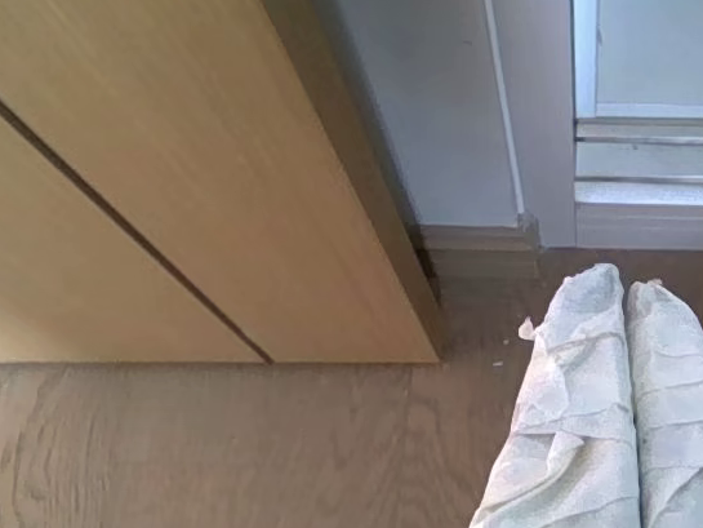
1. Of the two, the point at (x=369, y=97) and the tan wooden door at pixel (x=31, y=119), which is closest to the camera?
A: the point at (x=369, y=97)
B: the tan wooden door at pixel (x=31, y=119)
B
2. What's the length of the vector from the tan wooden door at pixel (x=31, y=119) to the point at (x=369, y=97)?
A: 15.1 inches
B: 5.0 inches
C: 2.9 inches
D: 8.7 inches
D
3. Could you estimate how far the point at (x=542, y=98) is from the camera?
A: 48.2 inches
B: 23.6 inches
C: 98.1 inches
B
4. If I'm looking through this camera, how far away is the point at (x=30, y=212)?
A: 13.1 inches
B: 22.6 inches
B
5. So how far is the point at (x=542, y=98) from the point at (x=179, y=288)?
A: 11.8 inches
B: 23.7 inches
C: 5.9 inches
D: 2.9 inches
A
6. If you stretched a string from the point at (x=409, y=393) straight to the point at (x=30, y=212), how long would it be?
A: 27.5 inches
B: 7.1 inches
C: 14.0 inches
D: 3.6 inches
C
